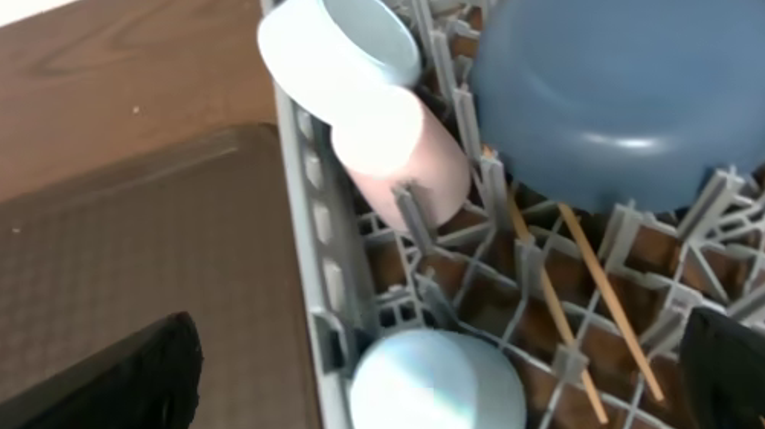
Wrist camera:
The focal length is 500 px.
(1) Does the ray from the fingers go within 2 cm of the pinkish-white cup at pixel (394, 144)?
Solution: No.
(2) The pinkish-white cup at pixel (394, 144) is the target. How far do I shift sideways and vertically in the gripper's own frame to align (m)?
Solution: left: 0.020, down: 0.029
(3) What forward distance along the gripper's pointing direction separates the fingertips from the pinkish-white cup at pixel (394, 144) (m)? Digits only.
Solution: 0.185
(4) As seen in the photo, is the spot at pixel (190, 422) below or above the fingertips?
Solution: Below.
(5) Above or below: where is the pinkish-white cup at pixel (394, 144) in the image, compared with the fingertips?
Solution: Above.
